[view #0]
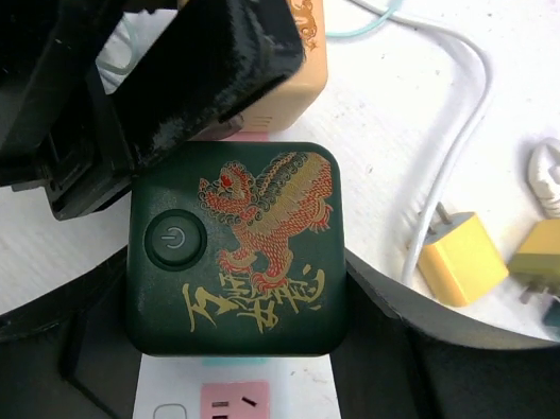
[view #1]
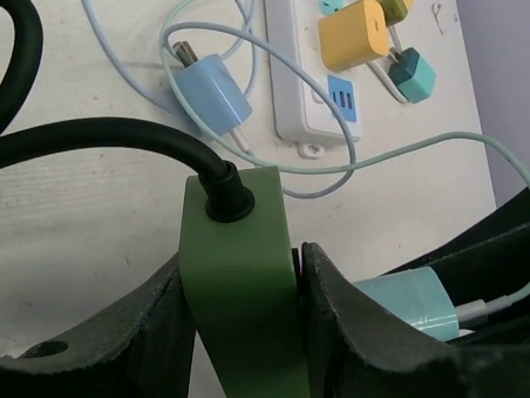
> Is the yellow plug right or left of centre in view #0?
right
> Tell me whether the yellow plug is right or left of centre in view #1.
right
